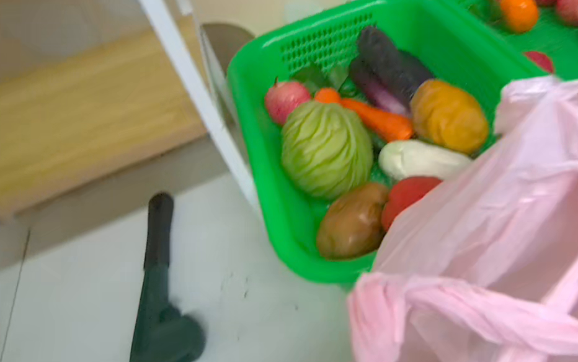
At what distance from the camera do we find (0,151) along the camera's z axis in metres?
0.39

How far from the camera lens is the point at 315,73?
1.807 feet

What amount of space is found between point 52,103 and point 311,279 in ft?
0.92

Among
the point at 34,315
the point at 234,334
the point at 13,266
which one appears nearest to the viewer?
the point at 234,334

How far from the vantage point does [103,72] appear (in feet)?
1.45

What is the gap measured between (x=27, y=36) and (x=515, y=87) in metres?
0.56

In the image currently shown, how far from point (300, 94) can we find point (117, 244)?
26.1 cm

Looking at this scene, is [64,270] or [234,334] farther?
[64,270]

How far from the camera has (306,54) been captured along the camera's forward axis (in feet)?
1.84

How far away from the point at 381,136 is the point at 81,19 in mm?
363

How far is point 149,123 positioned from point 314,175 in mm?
136

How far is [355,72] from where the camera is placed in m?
0.54

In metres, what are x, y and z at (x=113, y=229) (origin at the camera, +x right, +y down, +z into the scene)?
(-0.193, 0.055, 0.554)

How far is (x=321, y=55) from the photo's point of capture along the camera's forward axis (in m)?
0.56

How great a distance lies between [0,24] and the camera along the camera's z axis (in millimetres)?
548

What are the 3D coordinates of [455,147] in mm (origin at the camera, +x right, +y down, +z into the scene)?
(166, -31, 387)

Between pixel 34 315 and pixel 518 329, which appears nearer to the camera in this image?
pixel 518 329

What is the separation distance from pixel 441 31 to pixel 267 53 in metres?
0.22

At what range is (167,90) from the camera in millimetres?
383

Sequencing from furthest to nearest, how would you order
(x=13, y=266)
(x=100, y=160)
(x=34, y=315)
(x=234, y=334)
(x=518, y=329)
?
(x=13, y=266) → (x=34, y=315) → (x=234, y=334) → (x=100, y=160) → (x=518, y=329)

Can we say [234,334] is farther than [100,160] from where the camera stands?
Yes

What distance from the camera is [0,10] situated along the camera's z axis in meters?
0.54

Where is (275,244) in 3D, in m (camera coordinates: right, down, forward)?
(-0.006, 0.044, 0.320)
